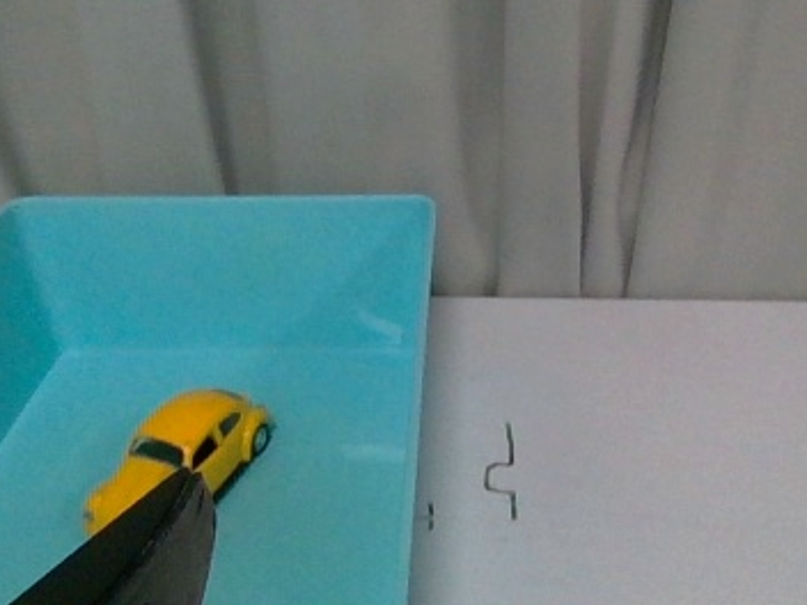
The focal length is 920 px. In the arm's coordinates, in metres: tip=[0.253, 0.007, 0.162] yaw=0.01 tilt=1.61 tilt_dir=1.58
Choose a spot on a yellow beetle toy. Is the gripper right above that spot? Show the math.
Yellow beetle toy: pixel (191, 445)
Going straight down, the gripper lands: below the picture
Gap right in the picture ~ -0.135 m
Gap up in the picture ~ 0.247 m
Picture right, in the arm's axes = (cos(yaw), sin(yaw)) = (cos(0.01), sin(0.01)) = (1.000, 0.010)
Picture up, in the arm's axes = (-sin(yaw), cos(yaw)) = (-0.010, 1.000)
Move = gap right * picture right + gap up * picture up = -0.135 * (1.000, 0.010) + 0.247 * (-0.010, 1.000) = (-0.137, 0.246) m
Target = tip + move = (0.253, 0.007) + (-0.137, 0.246) = (0.116, 0.253) m
Distance to move = sqrt((-0.137)**2 + 0.246**2) = 0.282 m
Lined up (within 0.02 m)? 0.282 >= 0.02, so no
